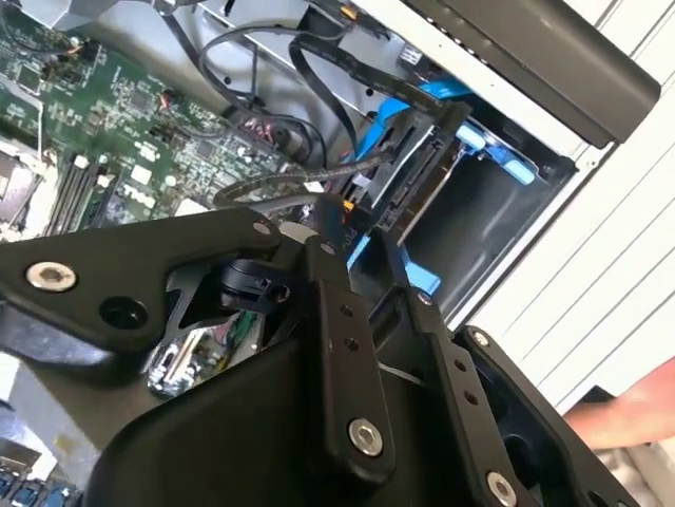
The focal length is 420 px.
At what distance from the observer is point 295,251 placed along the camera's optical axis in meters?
0.118

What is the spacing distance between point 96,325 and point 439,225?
265mm

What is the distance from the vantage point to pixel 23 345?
6.3 cm

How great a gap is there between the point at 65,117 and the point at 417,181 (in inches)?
11.16

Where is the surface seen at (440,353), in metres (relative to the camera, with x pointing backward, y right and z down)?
(-0.096, 0.024, 0.023)

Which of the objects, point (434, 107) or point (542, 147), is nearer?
point (434, 107)

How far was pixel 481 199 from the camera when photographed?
269mm

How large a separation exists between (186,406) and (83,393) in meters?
0.016

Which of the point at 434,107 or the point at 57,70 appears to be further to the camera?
the point at 57,70

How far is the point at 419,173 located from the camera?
21.1 centimetres

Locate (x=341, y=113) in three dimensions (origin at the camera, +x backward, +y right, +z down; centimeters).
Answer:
(-23.7, 0.3, -7.8)

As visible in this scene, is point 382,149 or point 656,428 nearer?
point 382,149

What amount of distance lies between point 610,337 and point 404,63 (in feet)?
1.256

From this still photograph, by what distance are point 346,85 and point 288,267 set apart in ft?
0.546

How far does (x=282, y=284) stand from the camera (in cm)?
10.9

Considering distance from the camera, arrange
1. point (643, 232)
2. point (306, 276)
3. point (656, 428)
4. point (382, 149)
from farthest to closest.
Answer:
point (656, 428)
point (643, 232)
point (382, 149)
point (306, 276)

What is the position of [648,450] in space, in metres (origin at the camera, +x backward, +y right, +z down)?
(-0.637, 0.481, 0.306)

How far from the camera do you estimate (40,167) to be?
0.334 metres

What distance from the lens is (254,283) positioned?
0.106 metres

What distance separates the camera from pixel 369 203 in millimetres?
233

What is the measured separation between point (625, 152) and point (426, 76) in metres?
0.254

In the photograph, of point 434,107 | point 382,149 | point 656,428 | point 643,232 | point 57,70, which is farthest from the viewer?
point 656,428

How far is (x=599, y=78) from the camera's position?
177 mm
